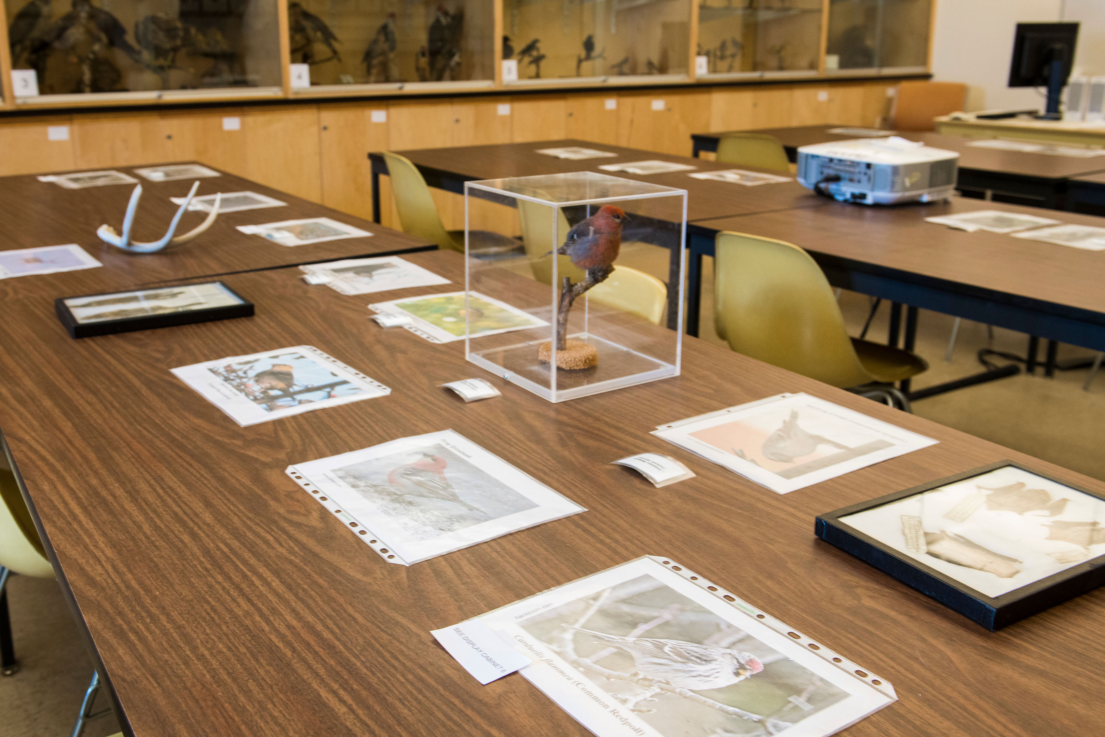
From the printed photo in plastic sleeve at (429, 494) to the specimen label tag at (480, 651) it is 0.9ft.
The antler lies at roughly 8.0ft from the camera.
From the lens, the navy framed specimen tray at (149, 308) is about 6.7ft away.
Looking at the specimen label tag at (480, 651) and the clear acrylic display box, what sits nearer the lens is the specimen label tag.
Depth-wise, the spot at (584, 397) exceeds the spot at (808, 539) by 1.1ft.
The distance from the camera to the printed photo in plastic sleeve at (429, 494) is 5.0ft.
Between the clear acrylic display box at (597, 313) and the antler at (168, 237), the distance is 3.0ft.
